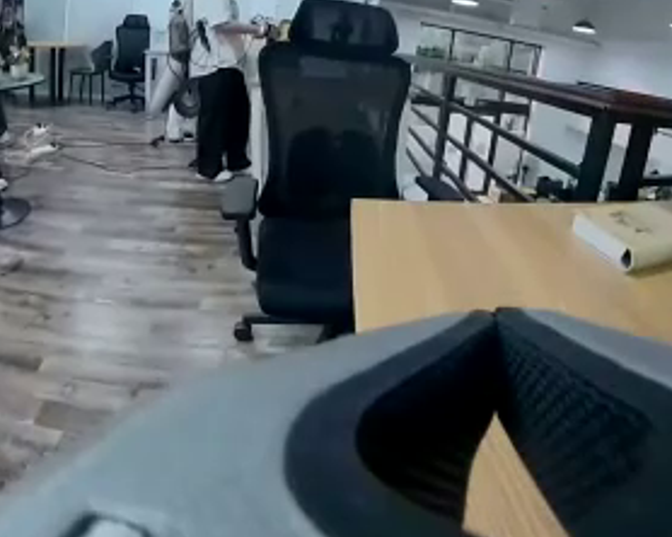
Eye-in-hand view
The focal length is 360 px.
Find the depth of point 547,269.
47.2cm or so.
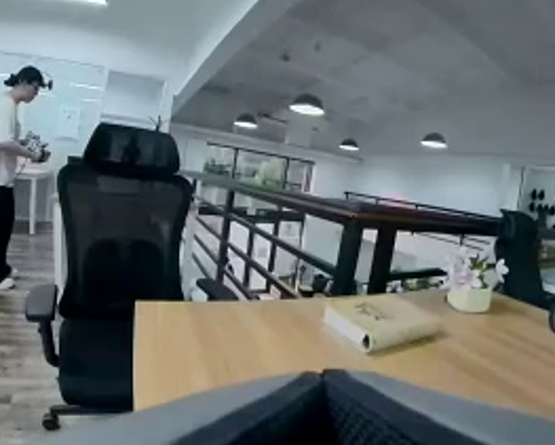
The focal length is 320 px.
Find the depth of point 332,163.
754.0cm or so.
